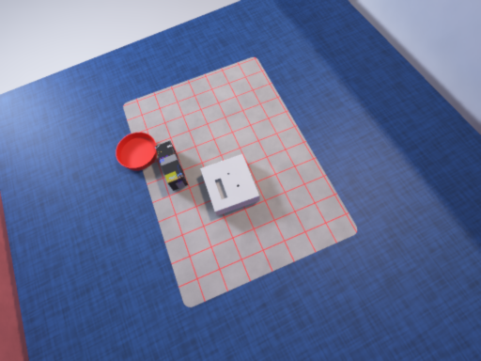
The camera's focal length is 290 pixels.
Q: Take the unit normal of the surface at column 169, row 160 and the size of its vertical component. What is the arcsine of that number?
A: 90 deg
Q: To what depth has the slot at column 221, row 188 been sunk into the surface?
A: 0.4 in
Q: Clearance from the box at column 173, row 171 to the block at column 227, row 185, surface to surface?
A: 1.2 in
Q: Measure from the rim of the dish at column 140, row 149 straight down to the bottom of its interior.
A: 0.6 in
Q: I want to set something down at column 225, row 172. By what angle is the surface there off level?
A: 0 deg
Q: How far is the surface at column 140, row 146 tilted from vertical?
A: 90 deg
